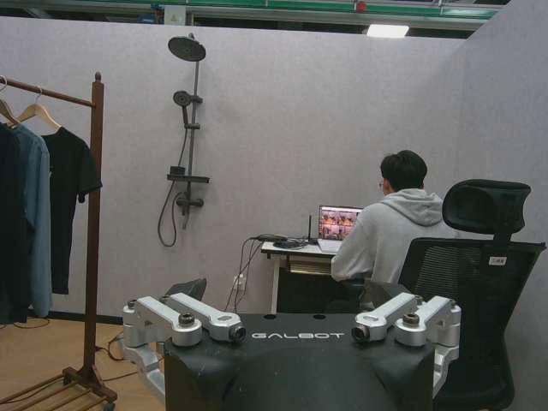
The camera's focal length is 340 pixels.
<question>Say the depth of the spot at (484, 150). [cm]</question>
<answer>193.0 cm</answer>
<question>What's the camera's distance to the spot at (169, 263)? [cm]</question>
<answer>239.4 cm</answer>
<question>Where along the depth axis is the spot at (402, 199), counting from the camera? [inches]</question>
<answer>52.7 in</answer>
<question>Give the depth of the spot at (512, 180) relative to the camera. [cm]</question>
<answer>164.9 cm</answer>
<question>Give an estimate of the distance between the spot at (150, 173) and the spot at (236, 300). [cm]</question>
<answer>108.6 cm</answer>
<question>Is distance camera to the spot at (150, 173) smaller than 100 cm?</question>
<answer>no</answer>
